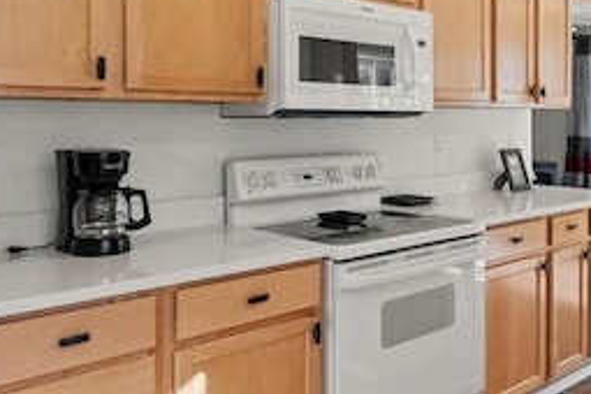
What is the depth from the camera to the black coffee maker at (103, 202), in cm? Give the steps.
Edges: (102, 148), (102, 256)
True size across the line of sight ≈ 31.8 cm
Apparent size = 256 - 148 = 108 px
Focal length ≈ 670 px
Distance = focal length · true size / apparent size = 670 · 31.8 / 108 = 197.3 cm
